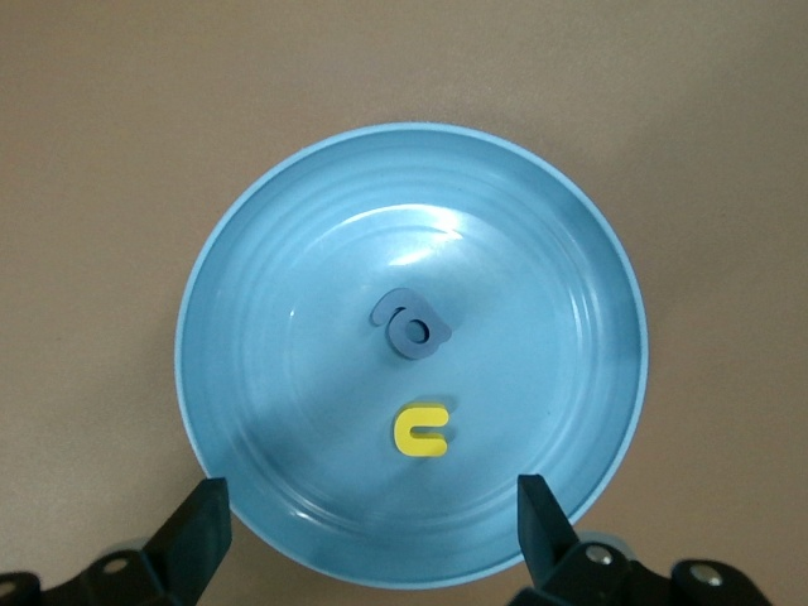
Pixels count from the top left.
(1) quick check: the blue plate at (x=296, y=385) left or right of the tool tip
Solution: Going by the photo, left.
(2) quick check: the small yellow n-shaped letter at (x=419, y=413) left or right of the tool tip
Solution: Going by the photo, right.
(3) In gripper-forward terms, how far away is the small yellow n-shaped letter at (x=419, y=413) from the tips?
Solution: Approximately 5.6 cm.
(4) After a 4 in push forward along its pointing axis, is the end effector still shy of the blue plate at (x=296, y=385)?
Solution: No.
